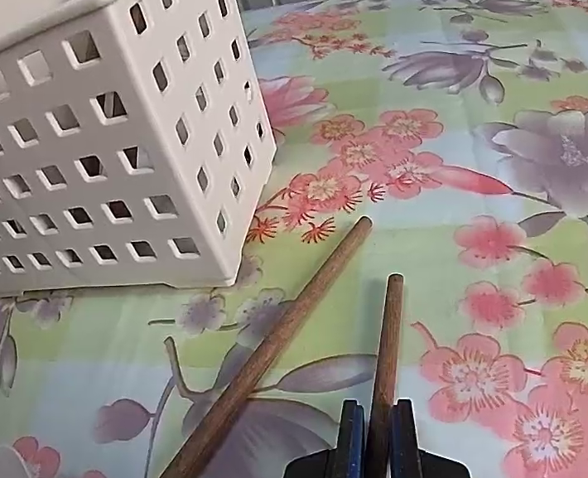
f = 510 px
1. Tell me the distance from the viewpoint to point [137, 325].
0.178 m
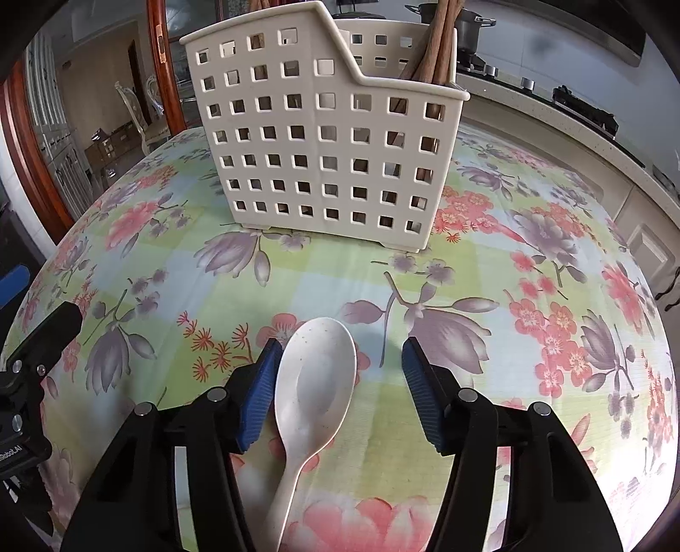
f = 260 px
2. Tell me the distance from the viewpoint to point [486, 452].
0.049 m
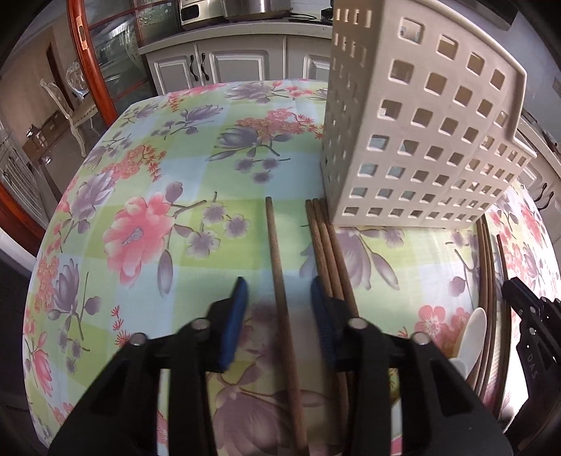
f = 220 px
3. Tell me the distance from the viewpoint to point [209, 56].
0.597 m
